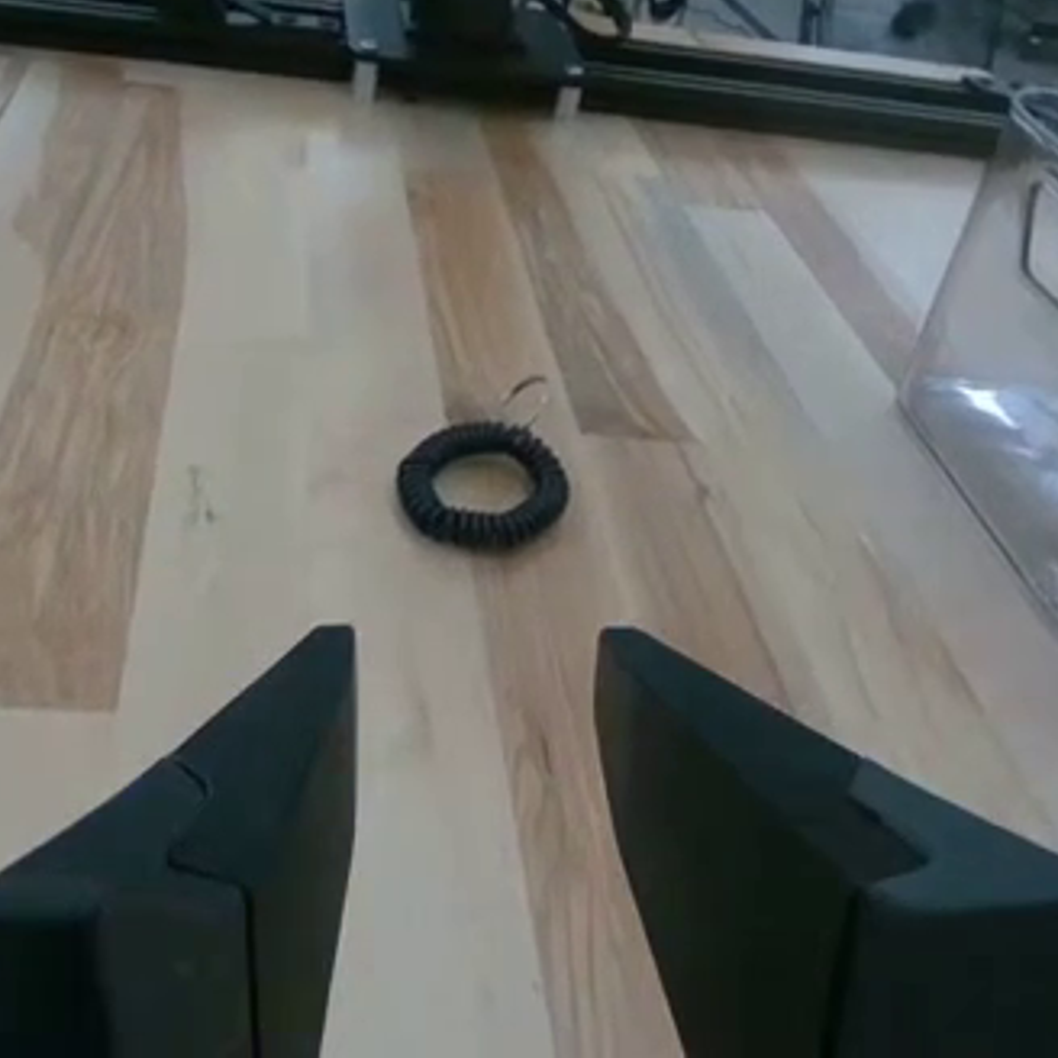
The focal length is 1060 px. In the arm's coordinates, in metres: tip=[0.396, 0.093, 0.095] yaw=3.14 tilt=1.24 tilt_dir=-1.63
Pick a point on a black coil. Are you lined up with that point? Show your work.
Black coil: pixel (485, 440)
Spot straight below the gripper: below the image
Offset right in the image: about 0.037 m
Offset up in the image: about 0.179 m
Image right, in the arm's axes = (cos(yaw), sin(yaw)) = (cos(3.14), sin(3.14)) = (-1.000, 0.002)
Image up, in the arm's axes = (-sin(yaw), cos(yaw)) = (-0.002, -1.000)
Move = offset right * image right + offset up * image up = 0.037 * (-1.000, 0.002) + 0.179 * (-0.002, -1.000) = (-0.037, -0.179) m
New position = tip + move = (0.396, 0.093) + (-0.037, -0.179) = (0.359, -0.086) m
Length of the move = sqrt((-0.037)^2 + (-0.179)^2) = 0.183 m
Lined up (within 0.02 m)? 0.183 >= 0.02, so no
